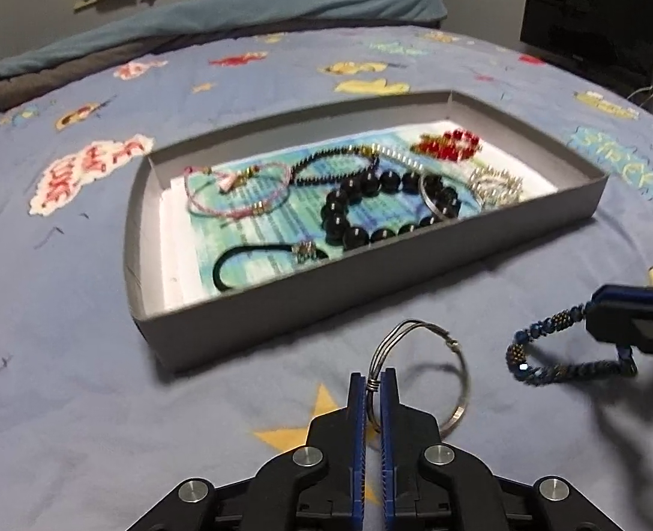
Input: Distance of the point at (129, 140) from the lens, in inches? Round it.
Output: 15 in.
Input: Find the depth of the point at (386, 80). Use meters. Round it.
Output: 0.49 m.
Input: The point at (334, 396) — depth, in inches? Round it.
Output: 6 in.
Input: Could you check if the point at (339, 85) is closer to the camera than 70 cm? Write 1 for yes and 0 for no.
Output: 1
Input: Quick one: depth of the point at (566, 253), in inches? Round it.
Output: 7 in.
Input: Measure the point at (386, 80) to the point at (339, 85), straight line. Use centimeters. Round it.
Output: 8 cm.
